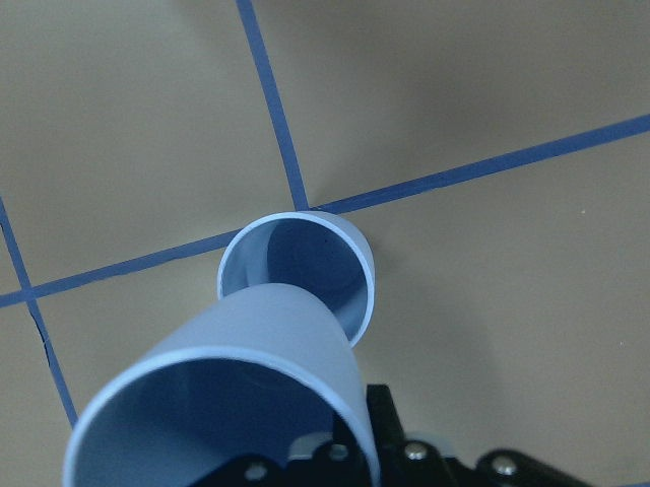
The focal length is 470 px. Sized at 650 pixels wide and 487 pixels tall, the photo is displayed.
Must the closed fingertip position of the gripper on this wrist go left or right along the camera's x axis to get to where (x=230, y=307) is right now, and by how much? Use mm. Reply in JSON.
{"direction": "left", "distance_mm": 45}

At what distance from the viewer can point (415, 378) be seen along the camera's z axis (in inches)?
13.13

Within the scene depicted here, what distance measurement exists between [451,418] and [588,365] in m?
0.10

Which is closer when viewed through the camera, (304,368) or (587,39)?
(304,368)

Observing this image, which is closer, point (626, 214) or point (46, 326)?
point (626, 214)

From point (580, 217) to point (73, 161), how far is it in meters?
0.36

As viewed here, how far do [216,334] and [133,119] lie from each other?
26.4cm

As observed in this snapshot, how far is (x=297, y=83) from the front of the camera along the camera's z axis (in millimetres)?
318

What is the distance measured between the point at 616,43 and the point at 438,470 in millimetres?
284

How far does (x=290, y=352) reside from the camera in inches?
5.01

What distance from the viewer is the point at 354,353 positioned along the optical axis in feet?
1.11

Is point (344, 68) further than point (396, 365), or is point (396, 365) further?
point (396, 365)

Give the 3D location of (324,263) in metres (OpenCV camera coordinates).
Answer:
(-0.002, 0.014, 0.328)

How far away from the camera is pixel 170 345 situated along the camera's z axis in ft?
0.43

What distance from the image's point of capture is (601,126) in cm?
28.7

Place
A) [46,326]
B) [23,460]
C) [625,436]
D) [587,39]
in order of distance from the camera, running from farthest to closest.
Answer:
[23,460] → [46,326] → [625,436] → [587,39]

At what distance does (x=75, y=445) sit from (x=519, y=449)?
30.5 cm

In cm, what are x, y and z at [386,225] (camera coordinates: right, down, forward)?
(4.0, -1.2, 32.1)

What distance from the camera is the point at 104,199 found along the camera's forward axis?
359mm

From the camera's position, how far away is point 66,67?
347 millimetres

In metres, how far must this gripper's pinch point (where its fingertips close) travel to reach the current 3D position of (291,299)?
0.05

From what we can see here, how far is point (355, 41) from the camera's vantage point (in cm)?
30.7

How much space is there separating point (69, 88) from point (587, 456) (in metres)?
0.45

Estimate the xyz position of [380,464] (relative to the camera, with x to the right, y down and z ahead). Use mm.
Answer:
(13, 54, 116)

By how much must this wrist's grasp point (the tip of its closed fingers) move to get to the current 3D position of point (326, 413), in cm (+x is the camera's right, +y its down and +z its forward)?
(-1.2, 1.0, 2.7)

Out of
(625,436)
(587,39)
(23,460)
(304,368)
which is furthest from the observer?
(23,460)

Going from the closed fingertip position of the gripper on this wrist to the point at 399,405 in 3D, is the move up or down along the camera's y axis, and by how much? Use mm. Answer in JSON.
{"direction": "down", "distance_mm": 58}
